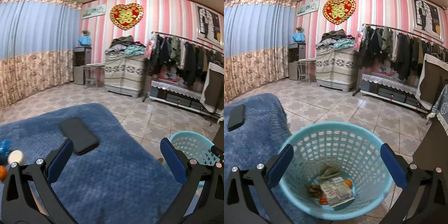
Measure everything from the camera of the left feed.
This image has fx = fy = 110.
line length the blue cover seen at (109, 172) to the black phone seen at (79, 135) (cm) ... 14
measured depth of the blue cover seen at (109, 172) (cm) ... 22
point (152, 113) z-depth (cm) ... 151
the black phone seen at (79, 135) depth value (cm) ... 30
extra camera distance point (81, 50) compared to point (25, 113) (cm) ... 101
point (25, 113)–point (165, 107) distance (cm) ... 236
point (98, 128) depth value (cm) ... 35
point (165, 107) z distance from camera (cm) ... 173
